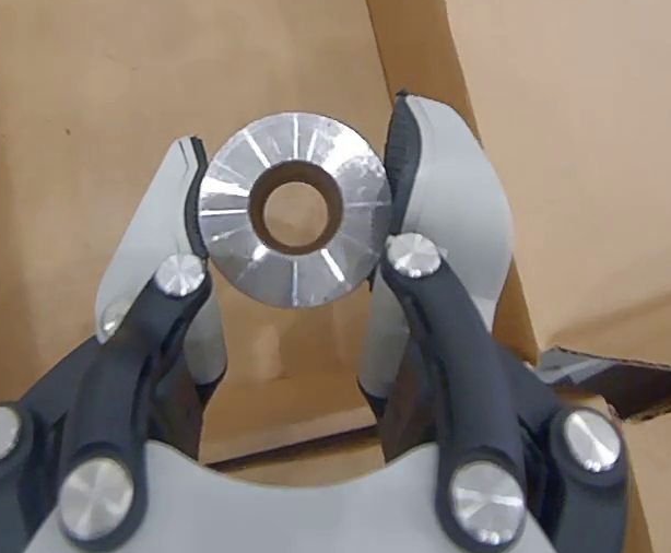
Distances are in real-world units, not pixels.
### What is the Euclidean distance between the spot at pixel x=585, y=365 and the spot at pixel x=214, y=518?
approx. 15.2 centimeters

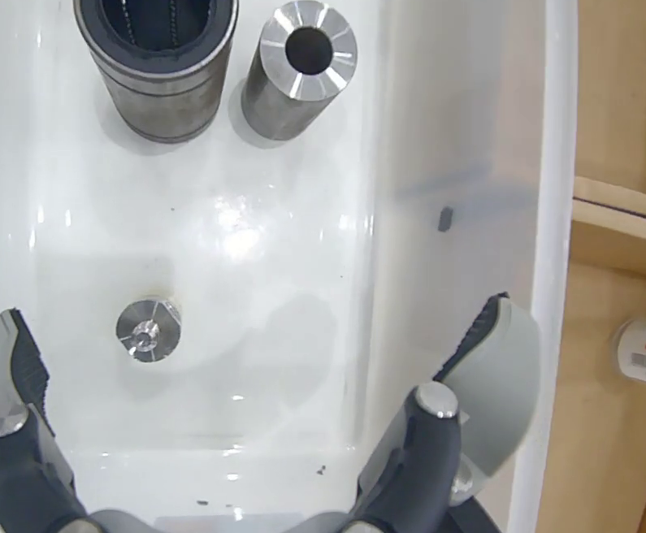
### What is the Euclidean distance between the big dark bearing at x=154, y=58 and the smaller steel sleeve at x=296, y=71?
approx. 5.4 centimeters

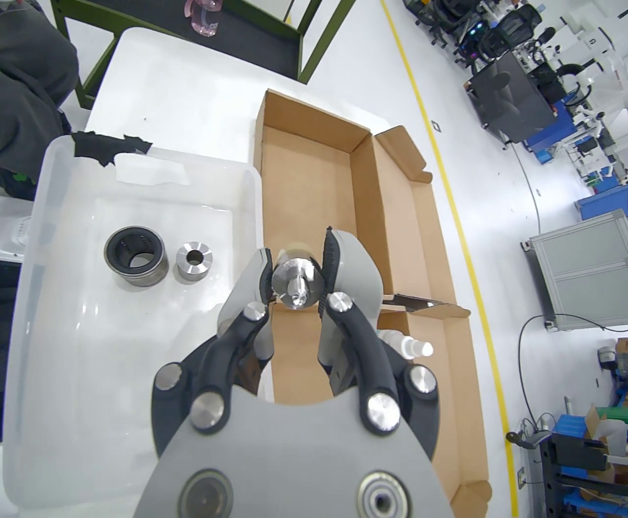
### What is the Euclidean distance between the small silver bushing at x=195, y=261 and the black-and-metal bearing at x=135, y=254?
approx. 6.8 centimeters

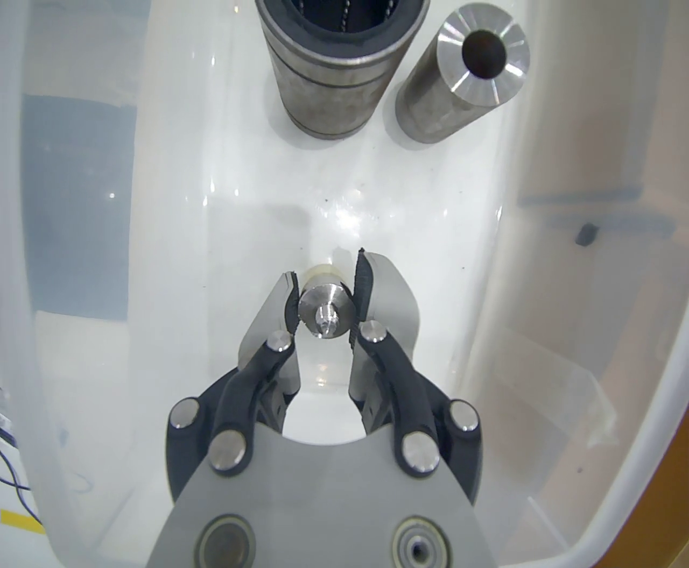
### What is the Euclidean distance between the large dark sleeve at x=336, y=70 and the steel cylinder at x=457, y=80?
approx. 4.8 centimeters

